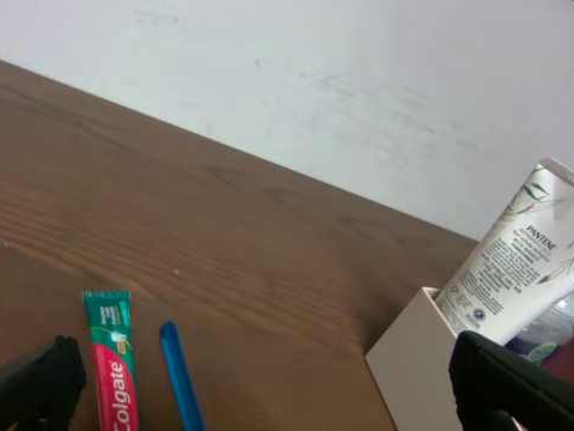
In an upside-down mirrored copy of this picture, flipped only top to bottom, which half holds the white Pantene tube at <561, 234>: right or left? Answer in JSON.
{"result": "right"}

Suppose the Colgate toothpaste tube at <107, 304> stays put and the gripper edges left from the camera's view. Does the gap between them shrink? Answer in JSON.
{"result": "yes"}

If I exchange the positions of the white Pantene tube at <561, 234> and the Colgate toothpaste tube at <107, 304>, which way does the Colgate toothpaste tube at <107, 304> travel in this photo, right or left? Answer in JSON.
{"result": "right"}

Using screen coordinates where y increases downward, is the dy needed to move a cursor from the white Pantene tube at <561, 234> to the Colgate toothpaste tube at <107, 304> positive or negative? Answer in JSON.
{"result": "positive"}

